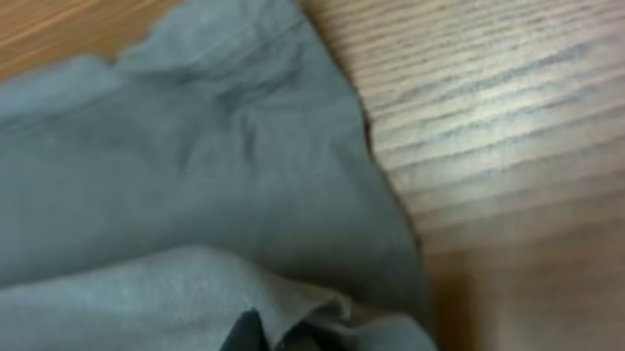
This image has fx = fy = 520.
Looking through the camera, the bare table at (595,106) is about 206 millimetres away.
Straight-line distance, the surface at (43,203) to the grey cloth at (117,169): 59 millimetres.
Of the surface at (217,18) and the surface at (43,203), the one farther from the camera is the surface at (43,203).
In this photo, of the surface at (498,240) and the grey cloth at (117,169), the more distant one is the grey cloth at (117,169).
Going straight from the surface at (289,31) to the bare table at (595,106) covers 130 millimetres.
